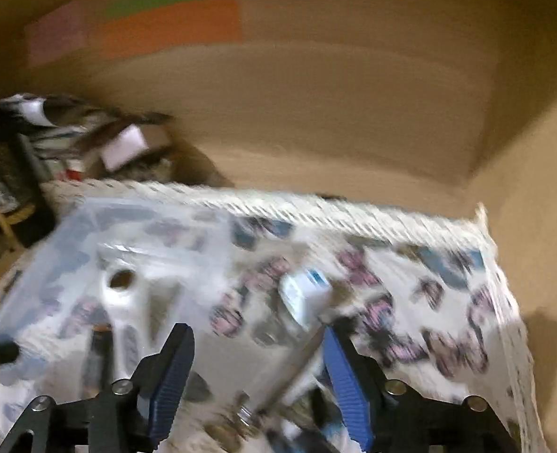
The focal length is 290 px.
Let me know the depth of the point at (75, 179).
325mm.
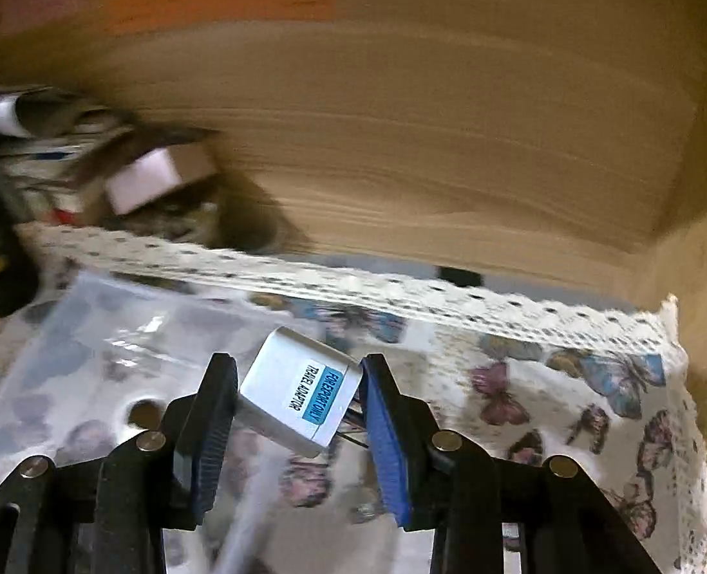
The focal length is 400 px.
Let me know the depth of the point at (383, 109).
296mm.
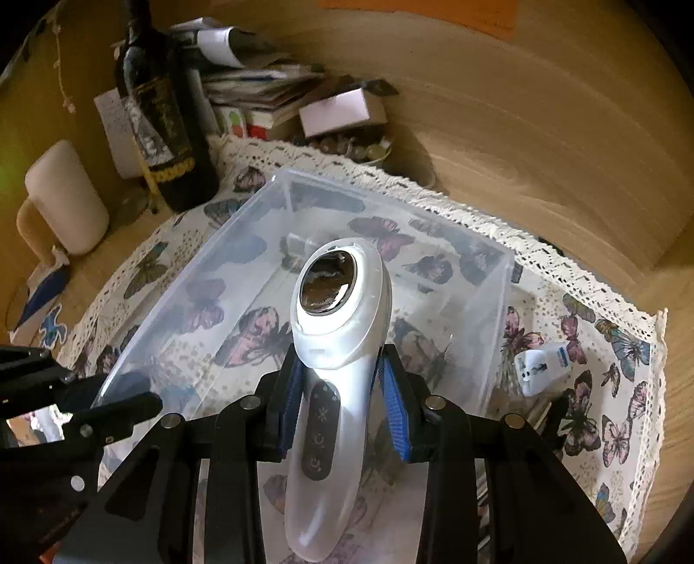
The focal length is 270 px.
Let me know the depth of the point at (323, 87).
219mm.
